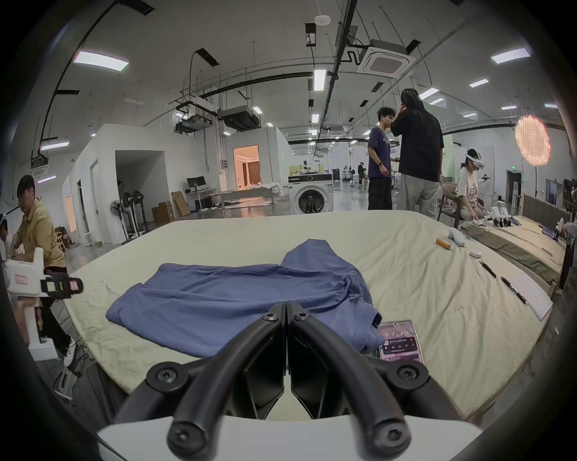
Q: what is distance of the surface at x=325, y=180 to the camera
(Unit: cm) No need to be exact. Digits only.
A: 212
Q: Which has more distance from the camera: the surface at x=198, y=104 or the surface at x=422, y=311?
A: surface at x=198, y=104
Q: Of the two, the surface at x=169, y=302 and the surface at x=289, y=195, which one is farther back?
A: surface at x=289, y=195
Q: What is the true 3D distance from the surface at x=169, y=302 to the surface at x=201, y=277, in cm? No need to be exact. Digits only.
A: 13
